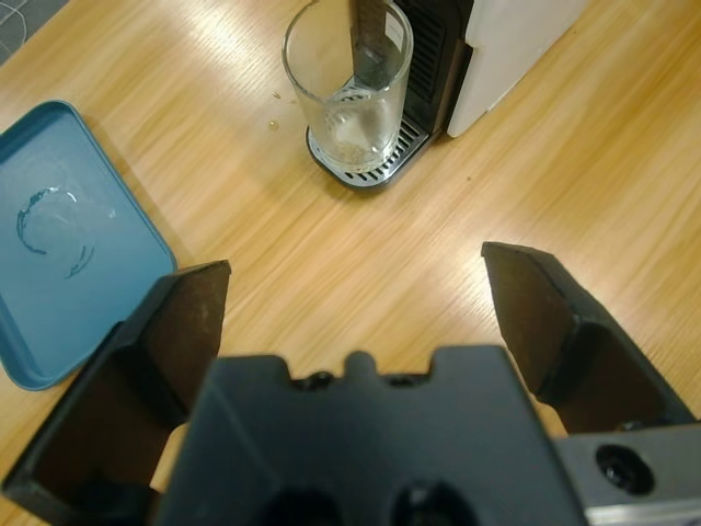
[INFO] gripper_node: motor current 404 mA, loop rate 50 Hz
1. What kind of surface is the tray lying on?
A light wood-grain tabletop
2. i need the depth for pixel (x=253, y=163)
11.4 inches
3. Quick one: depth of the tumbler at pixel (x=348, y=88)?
10.2 inches
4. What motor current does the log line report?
The log line reports a motor current of 404 mA.
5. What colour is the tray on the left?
Blue
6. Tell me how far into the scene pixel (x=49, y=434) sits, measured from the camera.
2.1 inches
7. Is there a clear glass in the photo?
Yes, there is.
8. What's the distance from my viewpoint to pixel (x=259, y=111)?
11.7 inches
